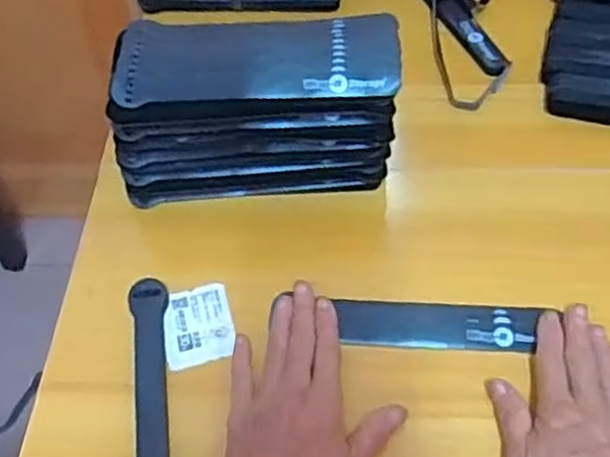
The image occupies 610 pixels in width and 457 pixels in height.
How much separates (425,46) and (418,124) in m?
0.10

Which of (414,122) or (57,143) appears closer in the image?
(414,122)

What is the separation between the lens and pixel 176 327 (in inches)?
20.66

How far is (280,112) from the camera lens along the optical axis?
527 millimetres

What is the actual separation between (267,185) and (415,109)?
5.96 inches

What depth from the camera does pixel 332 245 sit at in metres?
0.59

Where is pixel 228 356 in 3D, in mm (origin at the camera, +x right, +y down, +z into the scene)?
(-53, 87, 510)

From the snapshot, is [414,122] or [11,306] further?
[11,306]

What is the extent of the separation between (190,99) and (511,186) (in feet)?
0.92

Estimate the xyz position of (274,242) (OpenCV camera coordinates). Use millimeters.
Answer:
(-24, 10, 575)

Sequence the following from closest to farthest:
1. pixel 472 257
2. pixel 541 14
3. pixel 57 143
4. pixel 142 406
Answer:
pixel 142 406 → pixel 472 257 → pixel 541 14 → pixel 57 143

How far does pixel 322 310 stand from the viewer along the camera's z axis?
513 millimetres

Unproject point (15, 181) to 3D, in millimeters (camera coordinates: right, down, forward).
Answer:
(-451, -75, 1126)

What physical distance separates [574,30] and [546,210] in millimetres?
179

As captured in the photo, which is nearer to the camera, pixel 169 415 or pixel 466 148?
pixel 169 415

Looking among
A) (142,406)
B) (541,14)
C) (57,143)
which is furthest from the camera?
(57,143)

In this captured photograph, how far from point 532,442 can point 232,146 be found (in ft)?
0.94

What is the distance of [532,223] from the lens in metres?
0.62

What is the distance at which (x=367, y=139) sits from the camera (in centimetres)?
54.9

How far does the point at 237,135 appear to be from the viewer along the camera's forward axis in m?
0.55

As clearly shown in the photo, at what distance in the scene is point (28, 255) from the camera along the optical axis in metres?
1.16

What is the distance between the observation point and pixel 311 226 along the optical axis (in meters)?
0.59

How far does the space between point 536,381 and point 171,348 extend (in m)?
0.24
